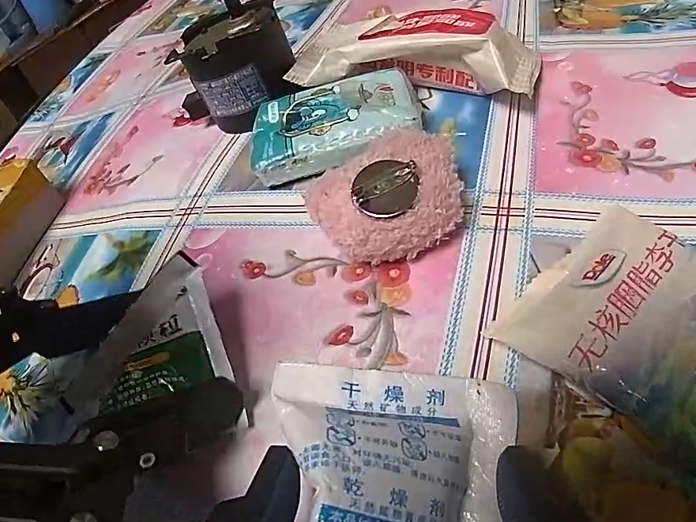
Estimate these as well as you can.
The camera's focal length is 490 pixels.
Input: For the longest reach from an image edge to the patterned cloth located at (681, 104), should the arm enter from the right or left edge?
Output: Left.
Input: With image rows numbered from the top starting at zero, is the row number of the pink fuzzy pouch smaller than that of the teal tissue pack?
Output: No.
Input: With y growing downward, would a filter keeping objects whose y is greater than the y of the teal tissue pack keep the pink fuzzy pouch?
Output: Yes.
